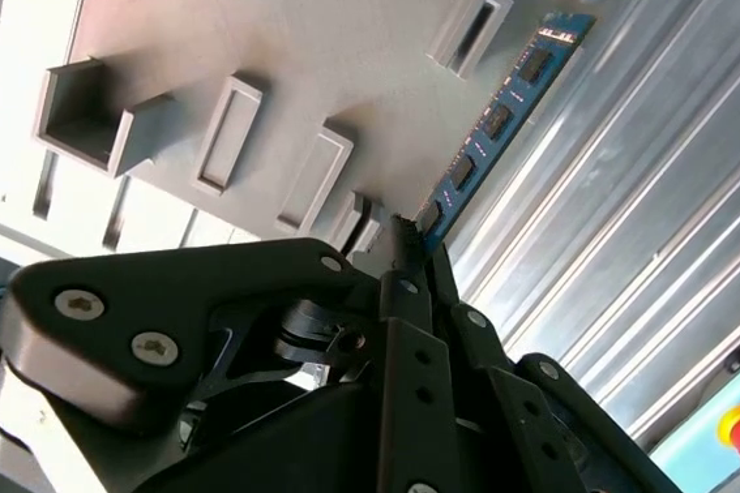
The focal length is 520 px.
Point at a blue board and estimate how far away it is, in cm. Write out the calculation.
Position in the image: (554, 42)
Opposite edges: (422, 240), (573, 14)
Span in pixels = √((573 − 422)² + (240 − 14)²) = 272 px
Actual span ≈ 7.5 cm
Depth = focal length × actual span / span in pixels = 520 × 7.5 / 272 = 14.3 cm
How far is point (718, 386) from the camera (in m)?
0.31
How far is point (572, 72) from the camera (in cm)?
24.4
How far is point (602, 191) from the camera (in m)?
0.27
